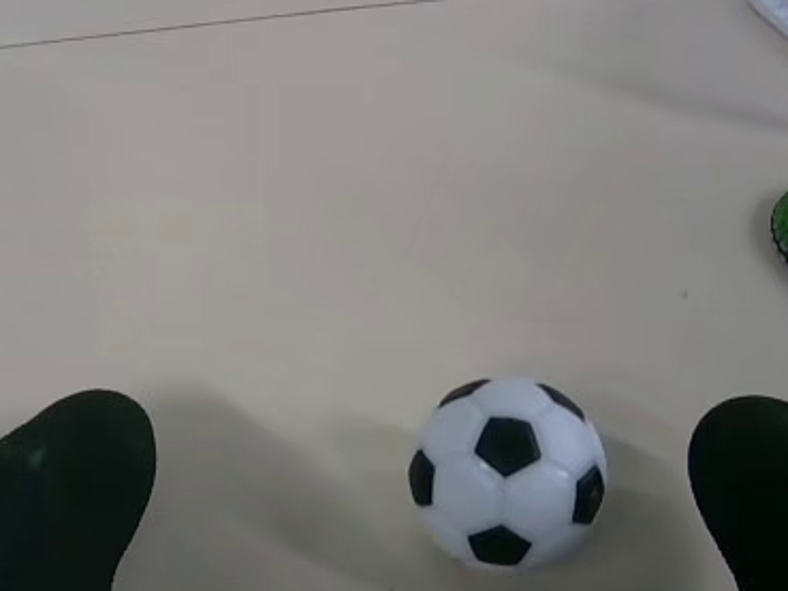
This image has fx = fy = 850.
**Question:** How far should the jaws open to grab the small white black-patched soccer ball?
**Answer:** 23 mm

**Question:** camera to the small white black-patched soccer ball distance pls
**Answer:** 97 mm

